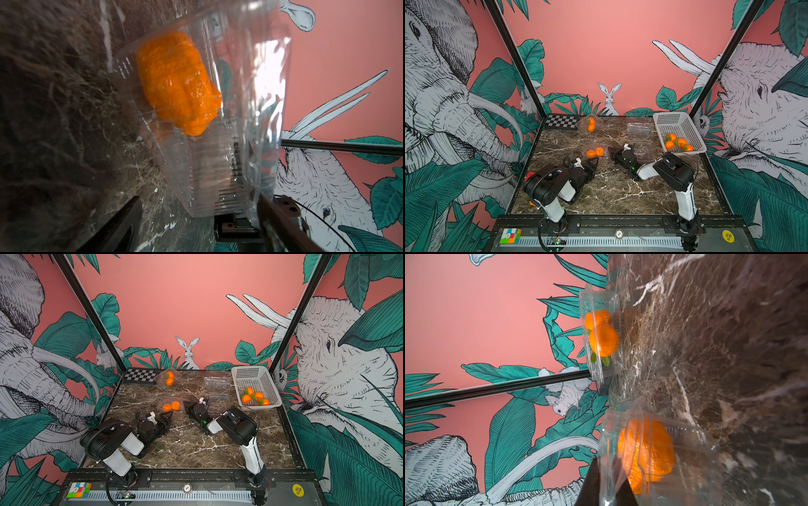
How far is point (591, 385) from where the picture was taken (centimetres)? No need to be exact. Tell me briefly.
The distance from the camera to point (591, 385) is 72 cm.

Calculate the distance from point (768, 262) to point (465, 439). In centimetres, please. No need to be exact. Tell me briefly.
The direct distance between point (768, 262) and point (465, 439) works out to 88 cm.

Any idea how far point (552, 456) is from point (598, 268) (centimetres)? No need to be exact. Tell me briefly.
Measured in 3D, the distance from point (552, 456) to point (598, 268) is 62 cm.

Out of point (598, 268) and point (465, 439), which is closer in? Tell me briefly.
Of point (465, 439) and point (598, 268), the one nearer the lens is point (598, 268).

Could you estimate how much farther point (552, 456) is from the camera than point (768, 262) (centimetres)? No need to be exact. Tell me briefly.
From the camera, point (552, 456) is more distant than point (768, 262) by 51 cm.

